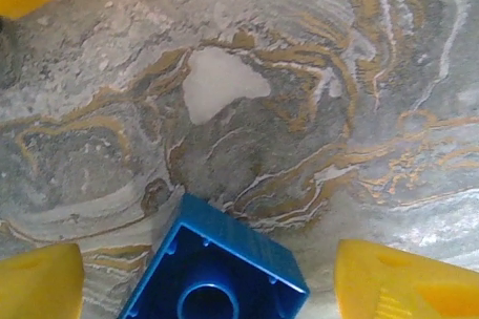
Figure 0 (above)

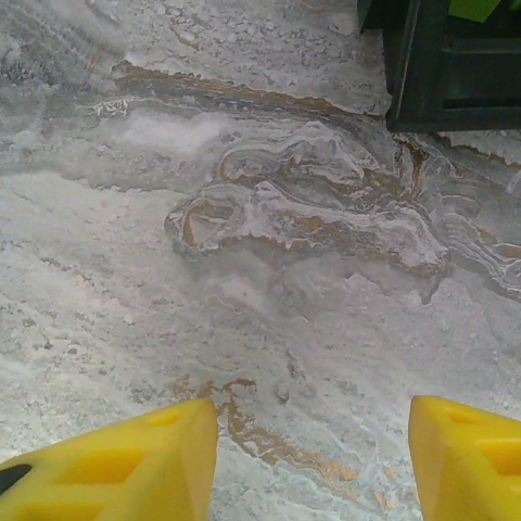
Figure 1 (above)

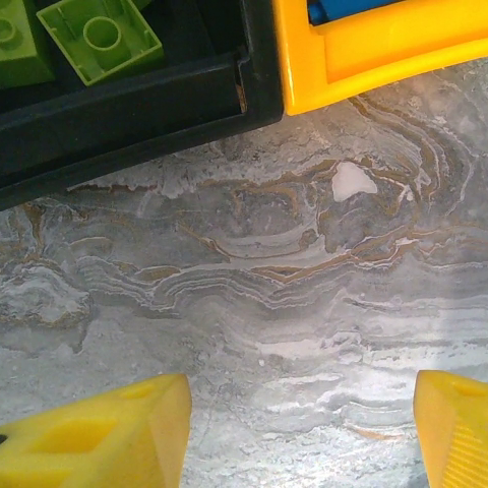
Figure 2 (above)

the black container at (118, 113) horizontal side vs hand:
left
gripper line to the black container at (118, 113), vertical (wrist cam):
up 5 cm
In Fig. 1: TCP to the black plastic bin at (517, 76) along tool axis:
8 cm
